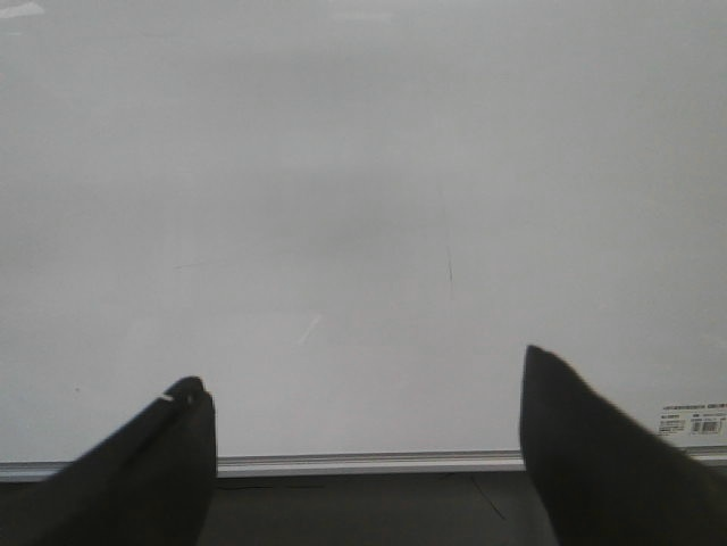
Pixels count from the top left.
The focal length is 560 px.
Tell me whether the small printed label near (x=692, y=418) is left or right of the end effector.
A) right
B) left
A) right
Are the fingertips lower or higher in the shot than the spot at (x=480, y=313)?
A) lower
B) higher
A) lower
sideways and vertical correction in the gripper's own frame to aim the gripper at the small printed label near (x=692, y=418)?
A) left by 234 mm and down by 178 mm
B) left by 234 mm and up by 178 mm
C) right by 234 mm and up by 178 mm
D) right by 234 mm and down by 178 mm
D) right by 234 mm and down by 178 mm
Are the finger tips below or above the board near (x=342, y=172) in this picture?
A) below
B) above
A) below
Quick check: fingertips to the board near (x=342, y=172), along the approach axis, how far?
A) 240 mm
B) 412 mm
A) 240 mm
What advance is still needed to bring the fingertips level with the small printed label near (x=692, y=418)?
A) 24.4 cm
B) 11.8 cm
A) 24.4 cm
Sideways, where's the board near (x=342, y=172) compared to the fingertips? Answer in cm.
Left by 1.6 cm.
